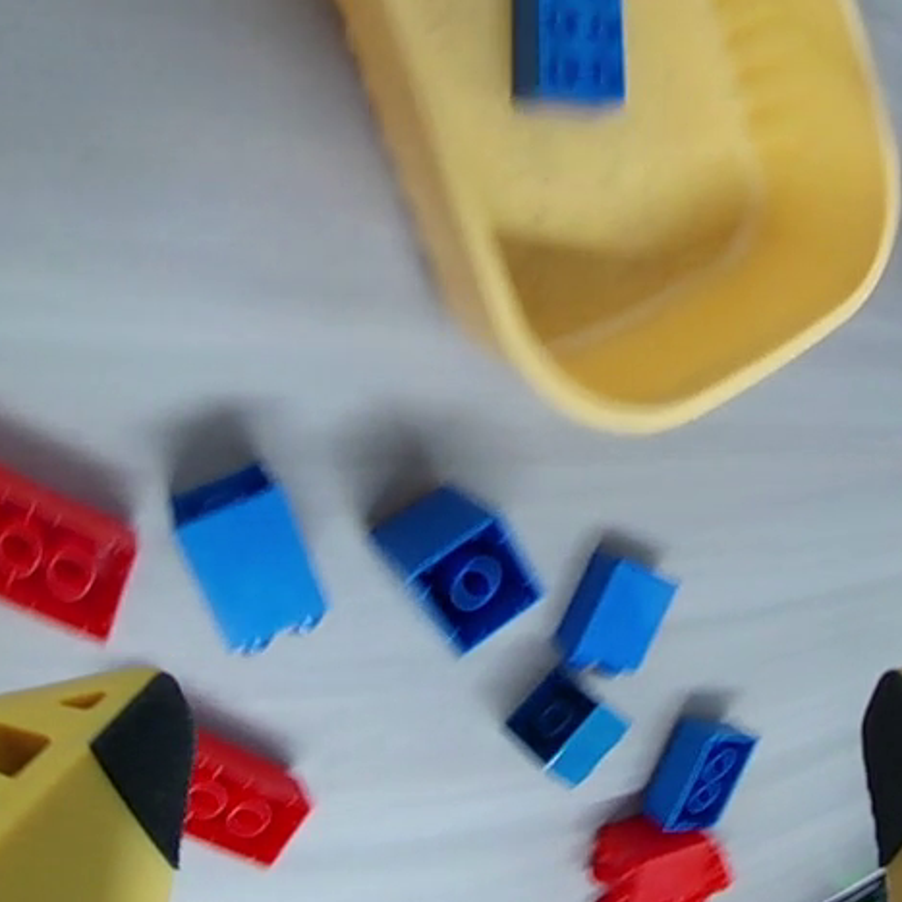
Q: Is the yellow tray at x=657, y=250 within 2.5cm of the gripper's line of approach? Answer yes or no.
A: No.
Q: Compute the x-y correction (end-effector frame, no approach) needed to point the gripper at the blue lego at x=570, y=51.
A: 2.0cm to the right, 5.4cm up.
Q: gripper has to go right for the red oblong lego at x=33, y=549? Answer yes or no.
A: No.
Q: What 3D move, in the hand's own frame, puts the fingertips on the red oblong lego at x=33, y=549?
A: 12.7cm to the left, 4.8cm down, 8.0cm forward.
